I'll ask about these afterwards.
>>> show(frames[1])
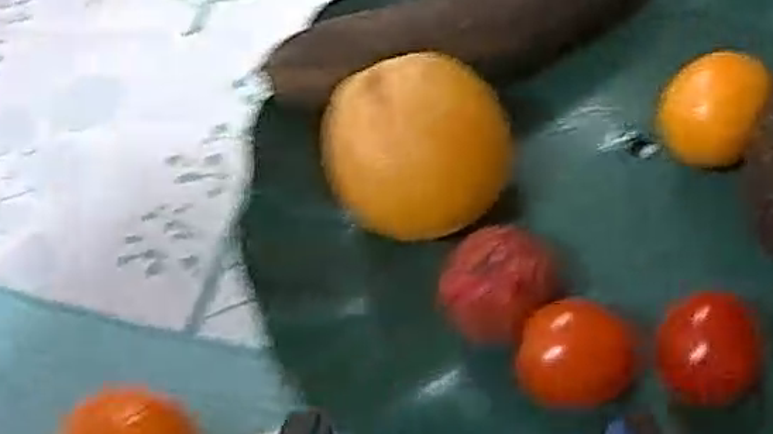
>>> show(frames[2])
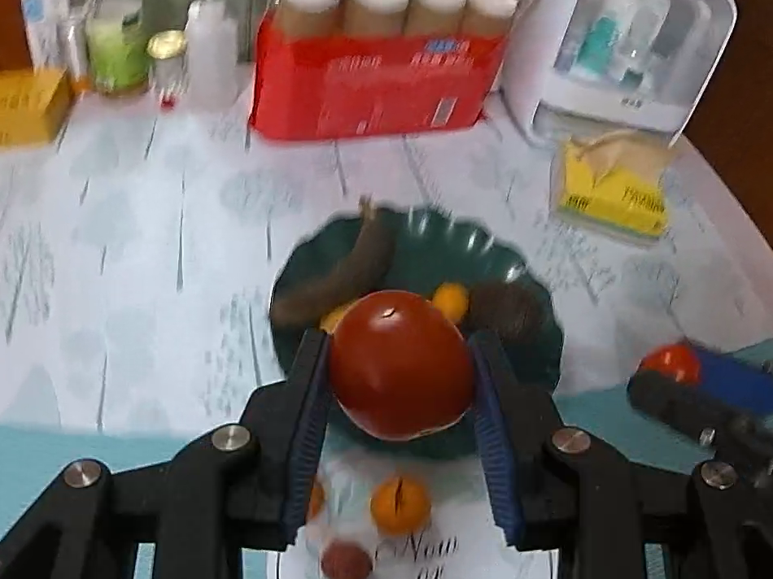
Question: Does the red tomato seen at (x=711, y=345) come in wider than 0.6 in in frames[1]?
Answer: Yes

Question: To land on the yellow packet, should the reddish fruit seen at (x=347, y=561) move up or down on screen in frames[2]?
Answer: Up

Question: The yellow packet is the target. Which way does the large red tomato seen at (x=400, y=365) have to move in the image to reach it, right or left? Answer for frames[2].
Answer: Right

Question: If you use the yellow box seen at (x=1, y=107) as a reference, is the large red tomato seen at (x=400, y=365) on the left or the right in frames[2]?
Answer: Right

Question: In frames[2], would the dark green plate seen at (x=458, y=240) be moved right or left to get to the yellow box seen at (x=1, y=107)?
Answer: Left

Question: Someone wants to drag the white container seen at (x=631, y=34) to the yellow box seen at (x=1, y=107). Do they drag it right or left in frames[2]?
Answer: Left

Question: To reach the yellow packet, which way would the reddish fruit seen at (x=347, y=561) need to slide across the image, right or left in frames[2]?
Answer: Right

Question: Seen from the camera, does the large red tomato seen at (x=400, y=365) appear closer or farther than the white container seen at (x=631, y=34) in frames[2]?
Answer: Closer

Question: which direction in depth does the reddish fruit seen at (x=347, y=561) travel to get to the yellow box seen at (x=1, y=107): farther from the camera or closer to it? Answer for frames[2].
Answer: Farther

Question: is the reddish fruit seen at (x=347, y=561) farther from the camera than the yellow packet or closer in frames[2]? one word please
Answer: Closer

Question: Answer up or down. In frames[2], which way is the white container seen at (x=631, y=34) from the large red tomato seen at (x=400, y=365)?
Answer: Up

